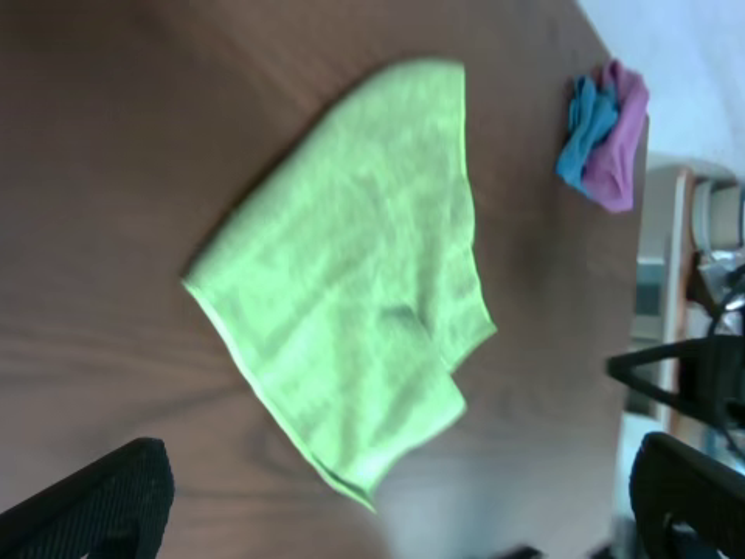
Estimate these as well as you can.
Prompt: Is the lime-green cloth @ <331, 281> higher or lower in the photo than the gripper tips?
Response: The lime-green cloth @ <331, 281> is higher in the photo.

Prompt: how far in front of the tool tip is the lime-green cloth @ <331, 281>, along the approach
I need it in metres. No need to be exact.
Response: It's 0.26 m.

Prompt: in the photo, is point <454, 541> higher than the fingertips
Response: No.

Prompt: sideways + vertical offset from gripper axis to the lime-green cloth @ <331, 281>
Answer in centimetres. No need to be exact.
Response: Aligning the claw with the lime-green cloth @ <331, 281> in the end effector's frame takes 4 cm to the left and 9 cm down.

